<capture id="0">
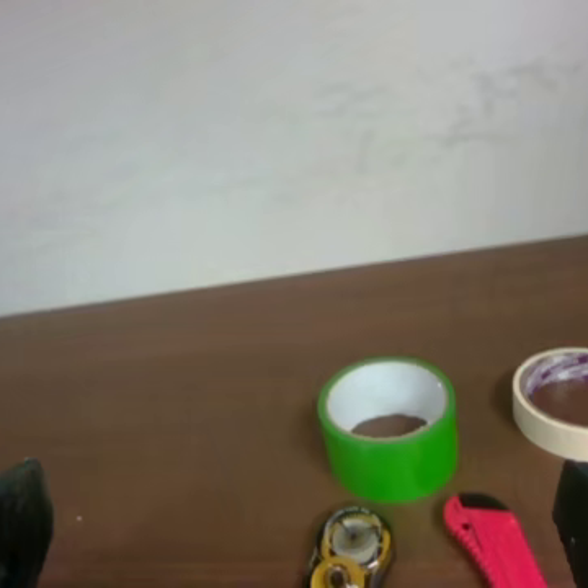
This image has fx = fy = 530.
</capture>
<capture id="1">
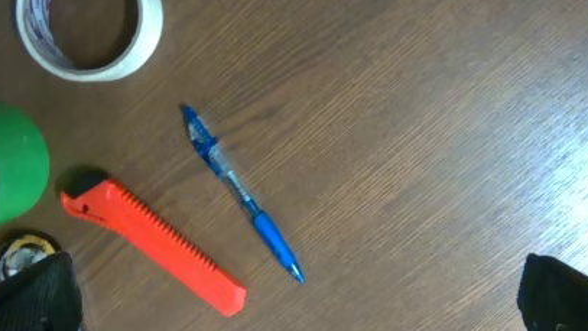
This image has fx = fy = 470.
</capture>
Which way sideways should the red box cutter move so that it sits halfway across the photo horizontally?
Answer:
Right.
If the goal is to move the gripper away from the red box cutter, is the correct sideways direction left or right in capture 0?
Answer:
Left.
